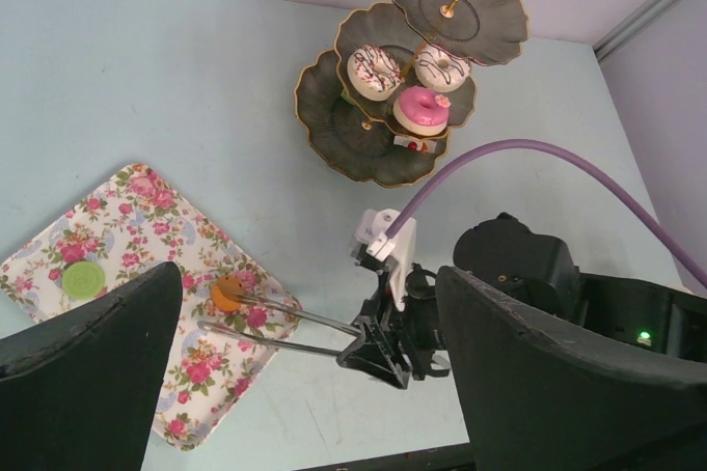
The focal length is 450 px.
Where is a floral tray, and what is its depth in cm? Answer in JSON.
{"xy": [132, 227], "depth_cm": 54.9}
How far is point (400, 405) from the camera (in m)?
0.56
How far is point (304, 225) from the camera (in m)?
0.61
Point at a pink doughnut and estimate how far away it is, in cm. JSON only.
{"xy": [423, 105], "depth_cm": 54.4}
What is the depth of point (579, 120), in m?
0.84
